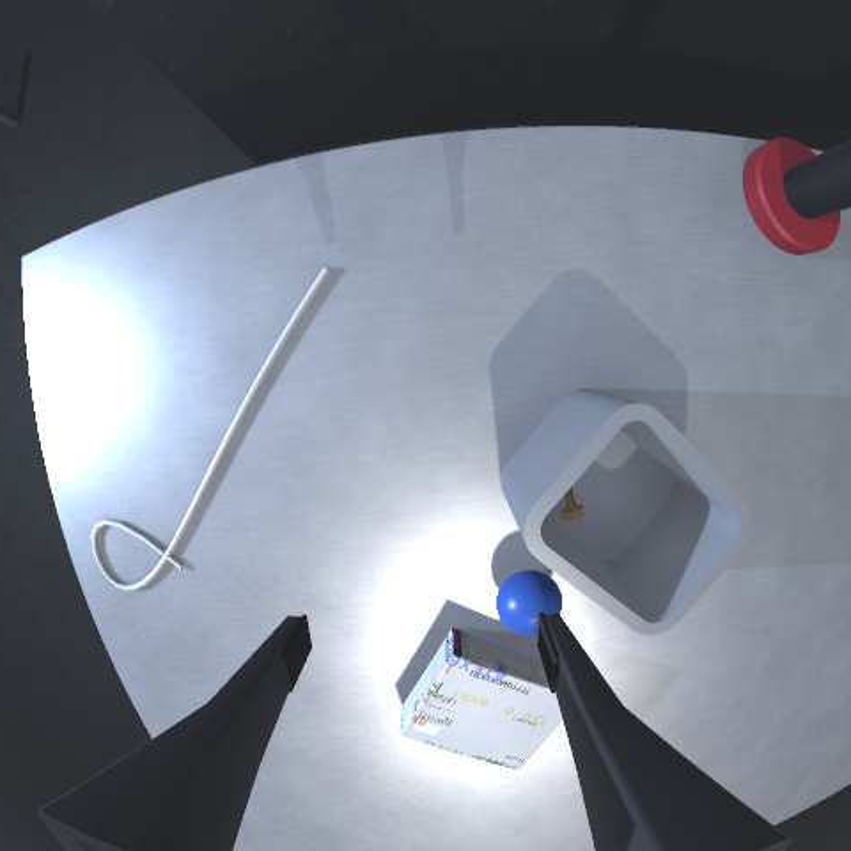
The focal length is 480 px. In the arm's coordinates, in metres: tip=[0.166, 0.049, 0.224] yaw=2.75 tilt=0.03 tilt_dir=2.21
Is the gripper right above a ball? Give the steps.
Ball: pixel (527, 601)
Going straight down, the gripper lands at: (431, 476)
Error right in the image ≈ 0.055 m
Error up in the image ≈ -0.070 m
Image right, in the arm's axes = (cos(yaw), sin(yaw)) = (cos(2.75), sin(2.75)) = (-0.924, 0.382)
Image up, in the arm's axes = (-sin(yaw), cos(yaw)) = (-0.382, -0.924)
Move = error right × image right + error up × image up = 0.055 × (-0.924, 0.382) + (-0.070) × (-0.382, -0.924) = (-0.024, 0.086) m
Goal = tip + move = (0.166, 0.049) + (-0.024, 0.086) = (0.142, 0.135) m
Distance to move = √((-0.024)² + 0.086²) = 0.089 m
Lined up (within 0.02 m)? 0.089 ≥ 0.02, so no
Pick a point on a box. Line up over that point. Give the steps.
Box: pixel (481, 702)
Going straight down, the gripper lands at: (431, 476)
Error right in the image ≈ 0.028 m
Error up in the image ≈ -0.154 m
Image right, in the arm's axes = (cos(yaw), sin(yaw)) = (cos(2.75), sin(2.75)) = (-0.924, 0.382)
Image up, in the arm's axes = (-sin(yaw), cos(yaw)) = (-0.382, -0.924)
Move = error right × image right + error up × image up = 0.028 × (-0.924, 0.382) + (-0.154) × (-0.382, -0.924) = (0.033, 0.153) m
Goal = tip + move = (0.166, 0.049) + (0.033, 0.153) = (0.199, 0.202) m
Distance to move = √(0.033² + 0.153²) = 0.157 m
Lined up before the move (within 0.02 m)? 0.157 ≥ 0.02, so no
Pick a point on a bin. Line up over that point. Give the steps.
Bin: pixel (624, 507)
Going straight down, the gripper lands at: (431, 476)
Error right in the image ≈ 0.127 m
Error up in the image ≈ -0.027 m
Image right, in the arm's axes = (cos(yaw), sin(yaw)) = (cos(2.75), sin(2.75)) = (-0.924, 0.382)
Image up, in the arm's axes = (-sin(yaw), cos(yaw)) = (-0.382, -0.924)
Move = error right × image right + error up × image up = 0.127 × (-0.924, 0.382) + (-0.027) × (-0.382, -0.924) = (-0.107, 0.073) m
Goal = tip + move = (0.166, 0.049) + (-0.107, 0.073) = (0.059, 0.122) m
Distance to move = √((-0.107)² + 0.073²) = 0.130 m
Lined up before the move (within 0.02 m)? 0.130 ≥ 0.02, so no
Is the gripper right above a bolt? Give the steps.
Bolt: pixel (571, 507)
Going straight down, the gripper lands at: (431, 476)
Error right in the image ≈ 0.086 m
Error up in the image ≈ -0.021 m
Image right, in the arm's axes = (cos(yaw), sin(yaw)) = (cos(2.75), sin(2.75)) = (-0.924, 0.382)
Image up, in the arm's axes = (-sin(yaw), cos(yaw)) = (-0.382, -0.924)
Move = error right × image right + error up × image up = 0.086 × (-0.924, 0.382) + (-0.021) × (-0.382, -0.924) = (-0.071, 0.052) m
Goal = tip + move = (0.166, 0.049) + (-0.071, 0.052) = (0.095, 0.101) m
Distance to move = √((-0.071)² + 0.052²) = 0.088 m
Lined up (within 0.02 m)? 0.088 ≥ 0.02, so no
